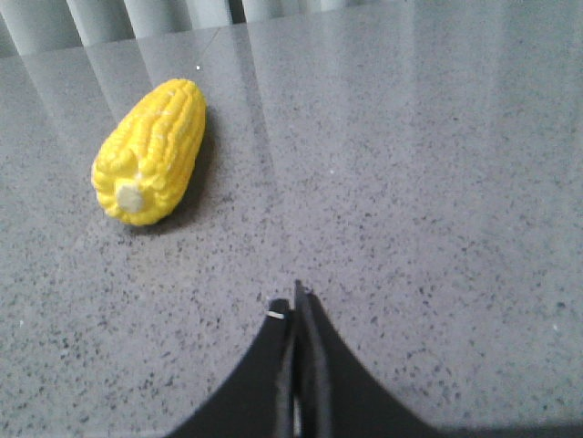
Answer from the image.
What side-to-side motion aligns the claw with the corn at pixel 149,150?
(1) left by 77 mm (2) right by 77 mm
1
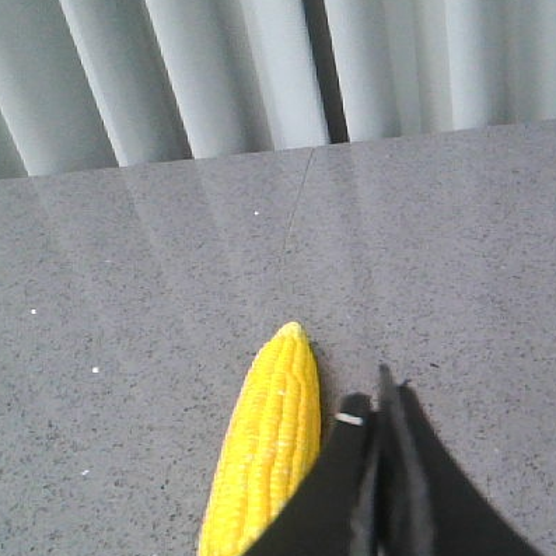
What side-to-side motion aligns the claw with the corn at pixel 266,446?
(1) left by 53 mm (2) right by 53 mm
1
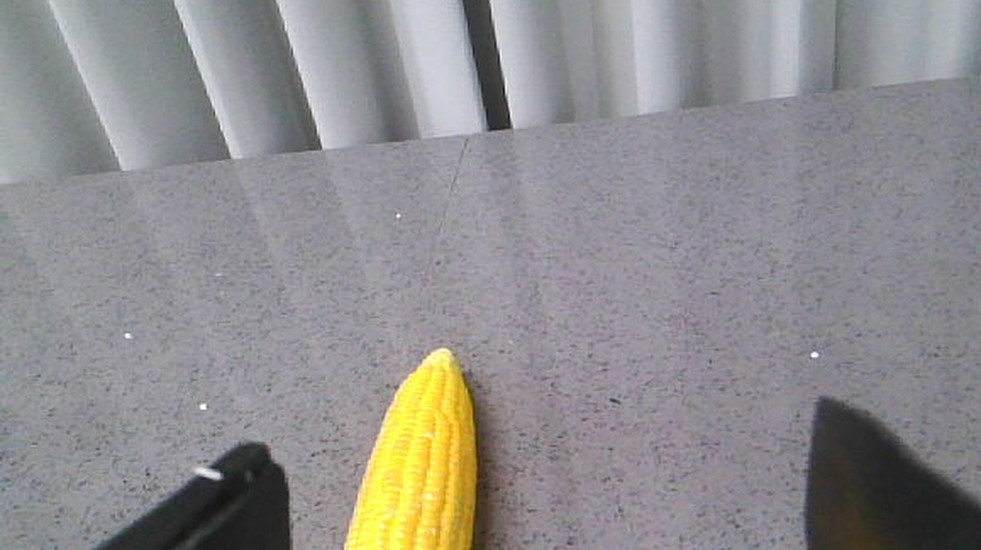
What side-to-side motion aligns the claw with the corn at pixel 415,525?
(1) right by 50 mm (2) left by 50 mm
2
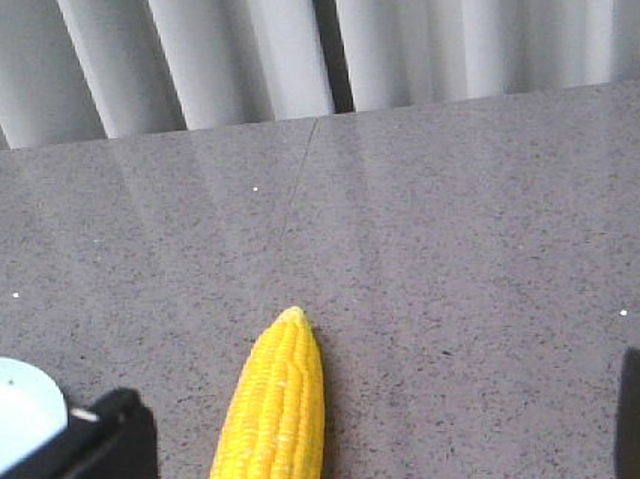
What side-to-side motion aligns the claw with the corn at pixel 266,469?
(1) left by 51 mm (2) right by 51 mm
1
